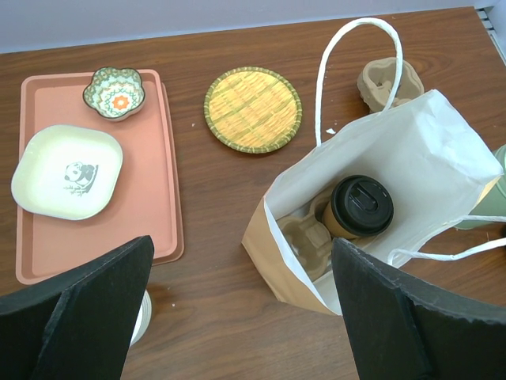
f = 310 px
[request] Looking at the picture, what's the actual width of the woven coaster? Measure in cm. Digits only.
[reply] 17.8
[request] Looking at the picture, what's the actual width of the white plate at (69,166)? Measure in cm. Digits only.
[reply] 14.1
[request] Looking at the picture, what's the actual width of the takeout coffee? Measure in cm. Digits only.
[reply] 9.0
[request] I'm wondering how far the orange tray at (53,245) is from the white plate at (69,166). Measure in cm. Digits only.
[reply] 12.6
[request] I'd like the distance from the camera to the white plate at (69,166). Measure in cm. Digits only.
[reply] 49.3
